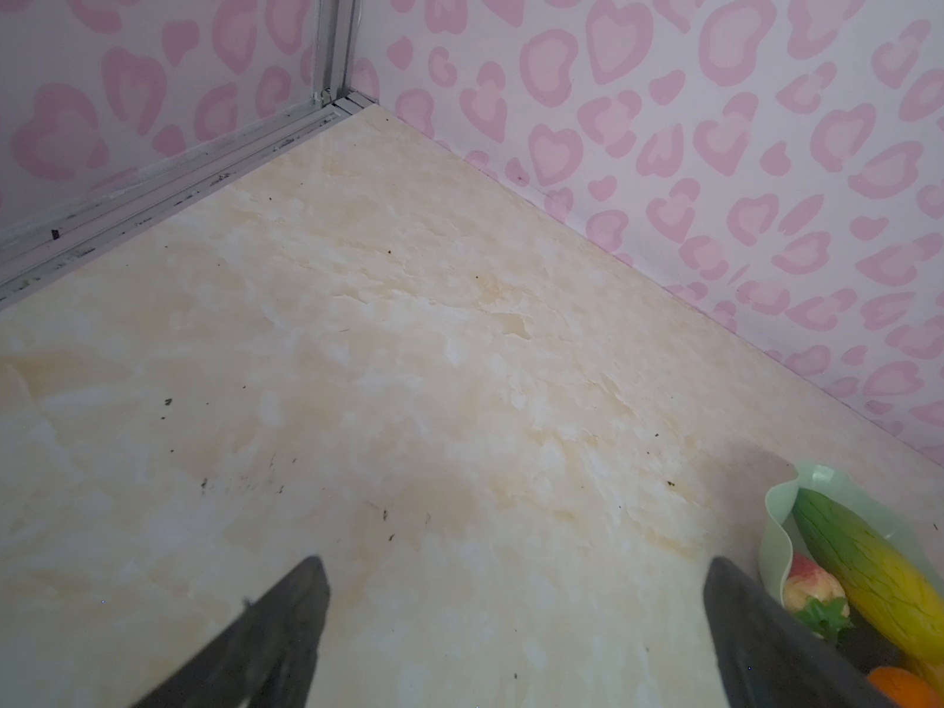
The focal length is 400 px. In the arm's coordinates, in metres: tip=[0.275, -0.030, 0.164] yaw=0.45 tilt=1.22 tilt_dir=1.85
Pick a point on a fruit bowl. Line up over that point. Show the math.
Fruit bowl: pixel (816, 478)
Spot straight below the gripper: (374, 659)
Error right in the picture ≈ 0.360 m
Error up in the picture ≈ 0.135 m
Picture right, in the arm's axes = (cos(yaw), sin(yaw)) = (cos(0.45), sin(0.45)) = (0.900, 0.435)
Picture up, in the arm's axes = (-sin(yaw), cos(yaw)) = (-0.435, 0.900)
Move = error right × picture right + error up × picture up = 0.360 × (0.900, 0.435) + 0.135 × (-0.435, 0.900) = (0.265, 0.278) m
Goal = tip + move = (0.275, -0.030) + (0.265, 0.278) = (0.540, 0.248) m
Length of the move = √(0.265² + 0.278²) = 0.384 m
Lined up to begin with (within 0.02 m)? 0.384 ≥ 0.02, so no
